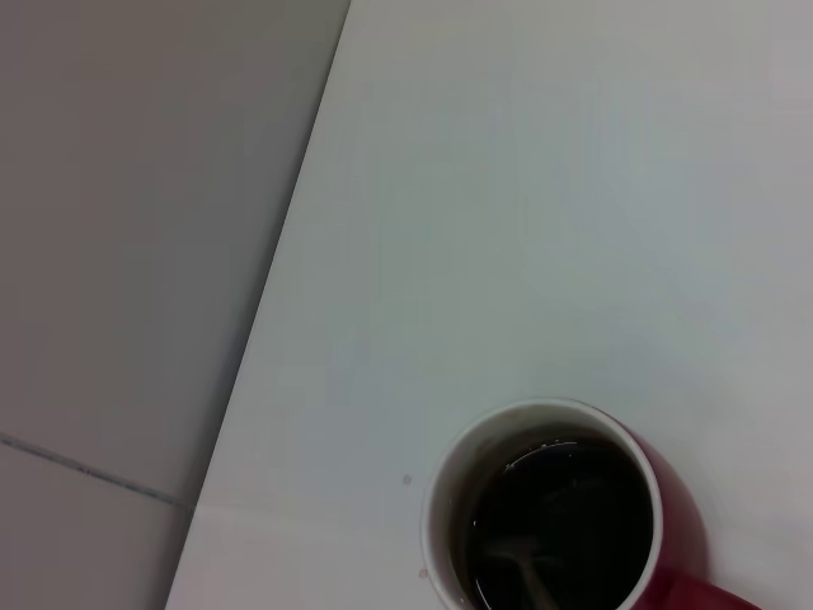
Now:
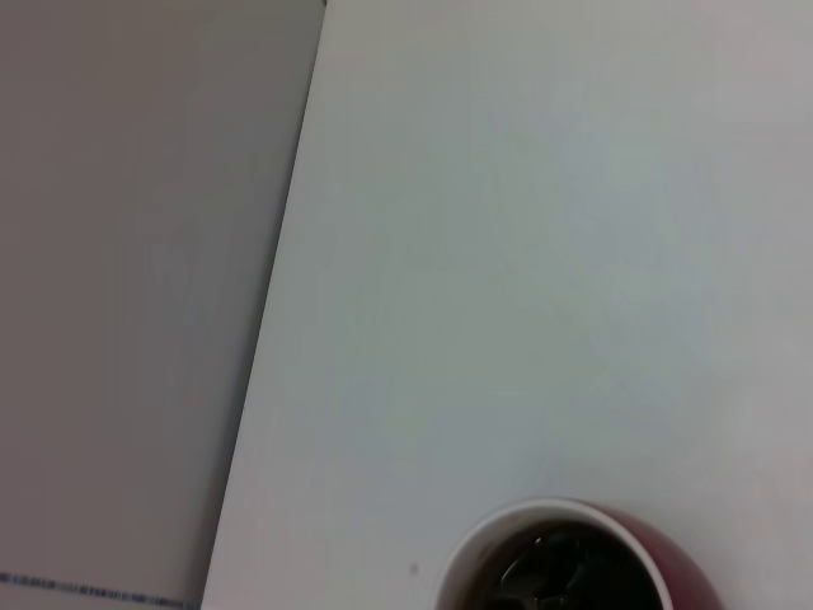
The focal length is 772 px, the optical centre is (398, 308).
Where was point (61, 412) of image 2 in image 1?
[75, 293]
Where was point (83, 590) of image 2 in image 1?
[83, 469]
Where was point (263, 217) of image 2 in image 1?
[282, 140]
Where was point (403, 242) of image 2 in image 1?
[420, 171]
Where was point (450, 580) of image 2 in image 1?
[448, 469]
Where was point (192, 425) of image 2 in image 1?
[199, 330]
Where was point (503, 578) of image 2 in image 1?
[497, 482]
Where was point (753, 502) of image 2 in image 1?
[748, 427]
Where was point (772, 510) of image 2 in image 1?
[766, 435]
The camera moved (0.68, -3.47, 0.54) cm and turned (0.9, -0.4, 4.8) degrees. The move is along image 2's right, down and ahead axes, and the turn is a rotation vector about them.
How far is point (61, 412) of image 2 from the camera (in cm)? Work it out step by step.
Same point in image 1: (75, 293)
Lens distortion: small
With the camera's turn undone = (75, 293) rotated by (-0.9, 0.4, -4.8) degrees = (82, 332)
Parallax in y = 332 - 412 = -80 px
Pixels from centre = 332 - 308 = 24 px
Depth = (focal length × move down - pixels from centre × move ahead) / parallax = (772 × (-3.47) - 24 × 0.54) / (-80) = (-2678.84 - 12.96) / (-80) = -2691.8 / (-80) = 33.6 cm
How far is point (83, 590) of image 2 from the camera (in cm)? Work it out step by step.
Same point in image 1: (83, 469)
Lens distortion: small
With the camera's turn undone = (83, 469) rotated by (-0.9, 0.4, -4.8) degrees = (103, 507)
Parallax in y = 507 - 590 = -83 px
Pixels from centre = 507 - 308 = 199 px
Depth = (focal length × move down - pixels from centre × move ahead) / parallax = (772 × (-3.47) - 199 × 0.54) / (-83) = (-2678.84 - 107.46) / (-83) = -2786.3 / (-83) = 33.6 cm
